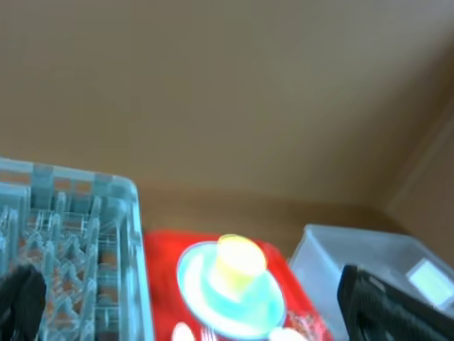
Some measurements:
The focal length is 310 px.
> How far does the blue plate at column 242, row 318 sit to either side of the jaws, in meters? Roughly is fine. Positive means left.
-0.08
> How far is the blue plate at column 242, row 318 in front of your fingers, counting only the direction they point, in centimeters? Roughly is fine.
24
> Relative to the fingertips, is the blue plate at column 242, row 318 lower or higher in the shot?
lower
